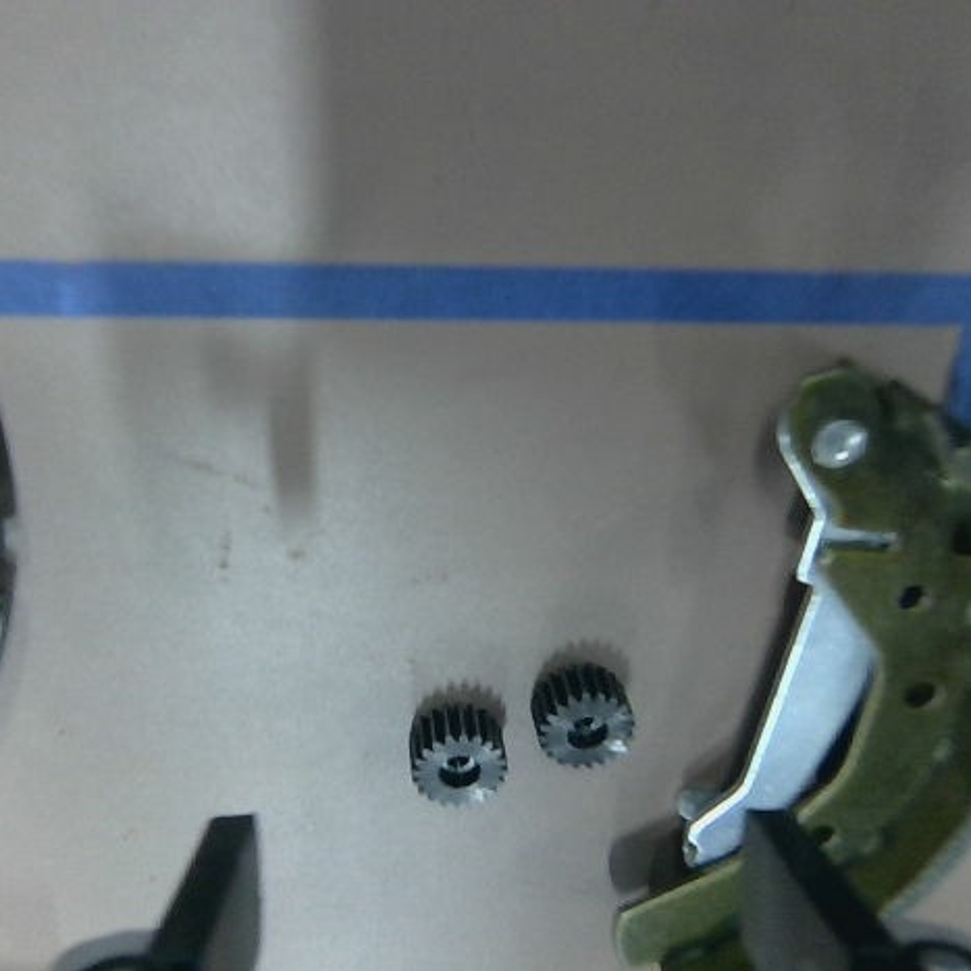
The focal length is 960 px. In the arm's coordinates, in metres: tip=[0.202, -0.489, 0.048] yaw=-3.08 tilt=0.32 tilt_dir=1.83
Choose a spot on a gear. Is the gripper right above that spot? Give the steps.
Gear: pixel (579, 701)
Spot straight below the gripper: (461, 657)
Offset right in the picture: about 0.025 m
Offset up in the picture: about -0.007 m
Picture right, in the arm's axes = (cos(yaw), sin(yaw)) = (cos(-3.08), sin(-3.08)) = (-0.998, -0.062)
Picture up, in the arm's axes = (-sin(yaw), cos(yaw)) = (0.062, -0.998)
Move = offset right * picture right + offset up * picture up = 0.025 * (-0.998, -0.062) + (-0.007) * (0.062, -0.998) = (-0.025, 0.005) m
New position = tip + move = (0.202, -0.489) + (-0.025, 0.005) = (0.177, -0.484) m
Length of the move = sqrt((-0.025)^2 + 0.005^2) = 0.025 m
Lined up (within 0.02 m)? 0.025 >= 0.02, so no
